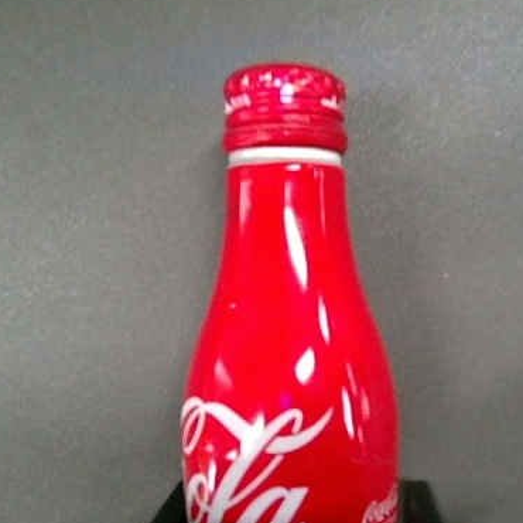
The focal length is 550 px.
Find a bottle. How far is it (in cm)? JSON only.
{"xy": [289, 416], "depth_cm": 10.9}
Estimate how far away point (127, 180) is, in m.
0.149
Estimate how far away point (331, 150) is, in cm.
11.9
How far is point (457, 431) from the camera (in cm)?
16.2
